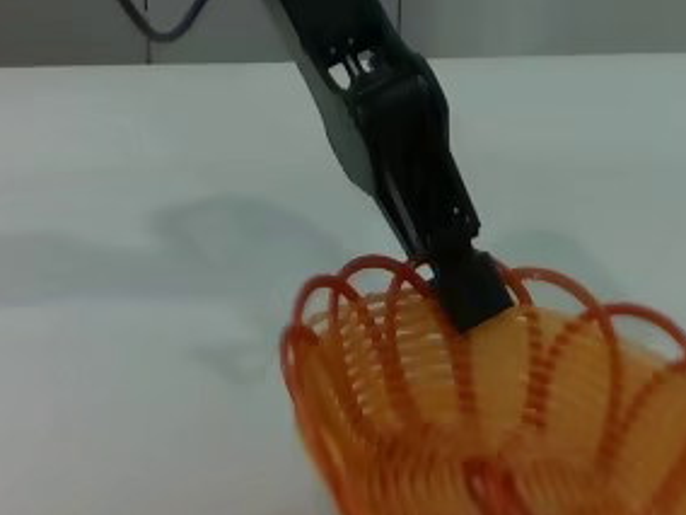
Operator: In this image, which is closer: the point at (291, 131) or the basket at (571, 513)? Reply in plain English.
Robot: I'd say the basket at (571, 513).
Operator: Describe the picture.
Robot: A black robot gripper reaches to the looped rim of an orange woven basket on a white surface.
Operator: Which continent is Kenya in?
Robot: Kenya is in Africa.
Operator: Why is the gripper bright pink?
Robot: It isn't pink; it's black.
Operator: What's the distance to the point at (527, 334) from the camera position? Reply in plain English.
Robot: Roughly 45.3 cm.
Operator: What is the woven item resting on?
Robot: A white surface.
